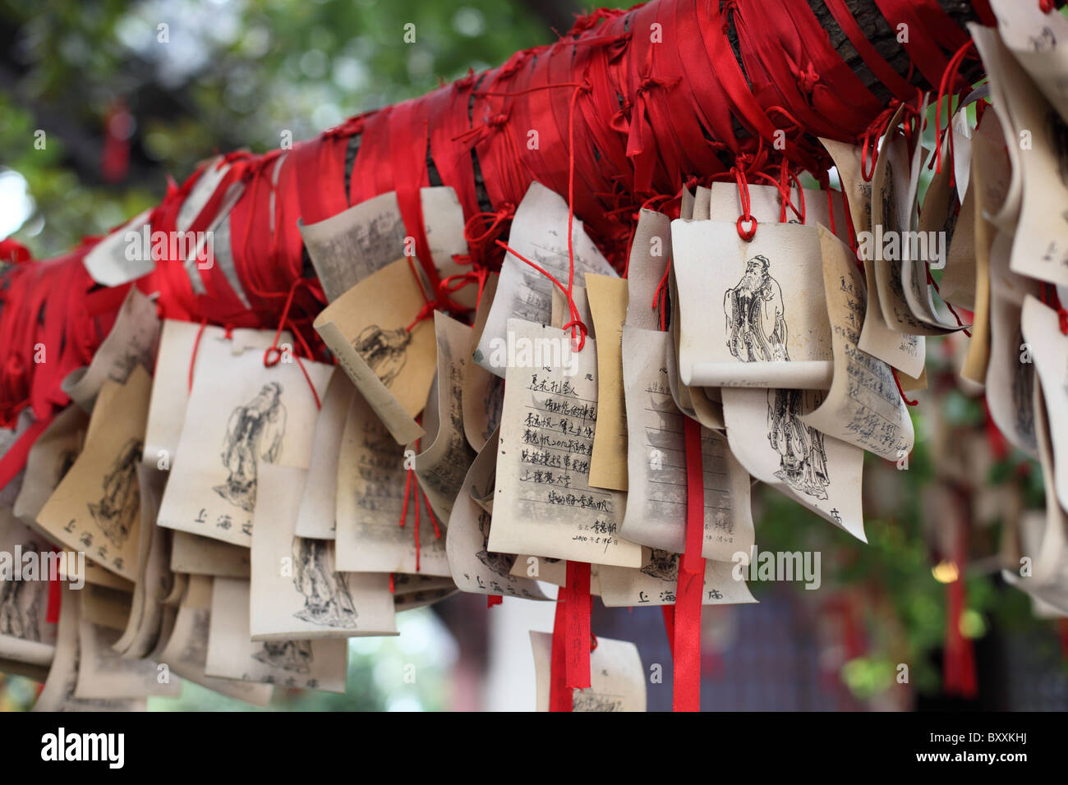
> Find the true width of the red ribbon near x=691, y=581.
1.3 centimeters
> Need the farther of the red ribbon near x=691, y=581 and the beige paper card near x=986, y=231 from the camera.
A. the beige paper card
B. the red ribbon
B. the red ribbon
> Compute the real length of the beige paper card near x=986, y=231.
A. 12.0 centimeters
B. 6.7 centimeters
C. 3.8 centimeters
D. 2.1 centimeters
A. 12.0 centimeters
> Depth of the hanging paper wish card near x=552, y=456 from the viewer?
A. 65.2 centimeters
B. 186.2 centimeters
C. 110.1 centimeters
A. 65.2 centimeters
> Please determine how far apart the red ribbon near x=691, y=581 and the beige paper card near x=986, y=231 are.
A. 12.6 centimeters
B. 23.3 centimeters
B. 23.3 centimeters
